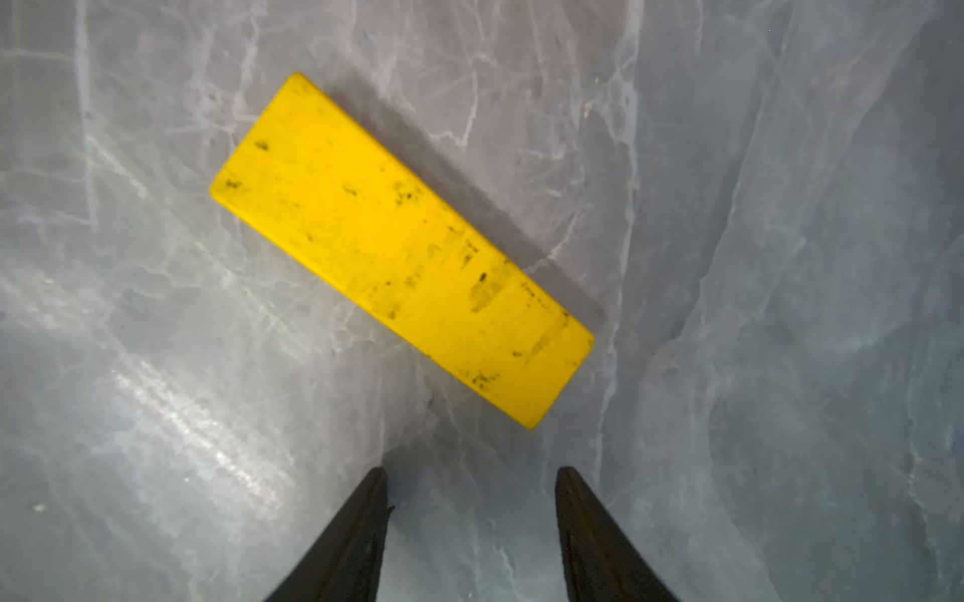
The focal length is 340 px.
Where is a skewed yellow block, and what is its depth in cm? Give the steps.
Pixel: (309, 180)
Endpoints: (250, 131), (573, 373)
Span in pixels = √((573 − 250)² + (373 − 131)²) = 404 px
Physical span ≈ 8.9 cm
Depth = focal length × physical span / span in pixels = 340 × 8.9 / 404 = 7.5 cm
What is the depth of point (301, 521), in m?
0.09
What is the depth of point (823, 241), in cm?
12.1
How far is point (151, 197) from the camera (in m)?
0.08
